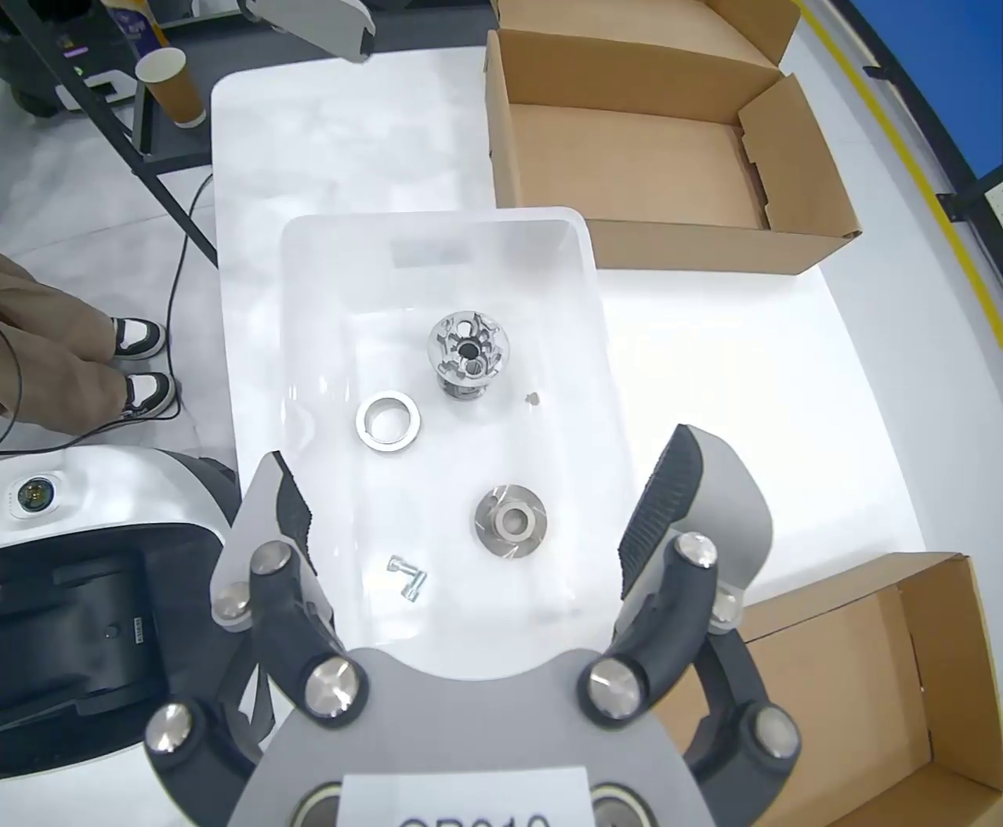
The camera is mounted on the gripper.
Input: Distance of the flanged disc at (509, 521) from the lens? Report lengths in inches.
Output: ~11.0 inches.
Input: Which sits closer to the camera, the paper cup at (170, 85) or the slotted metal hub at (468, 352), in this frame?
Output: The slotted metal hub.
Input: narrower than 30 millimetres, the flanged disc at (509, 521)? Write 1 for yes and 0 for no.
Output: 0
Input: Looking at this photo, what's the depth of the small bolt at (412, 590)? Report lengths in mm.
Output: ~266 millimetres.
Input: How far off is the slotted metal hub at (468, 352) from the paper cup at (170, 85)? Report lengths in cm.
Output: ~70.6 centimetres.
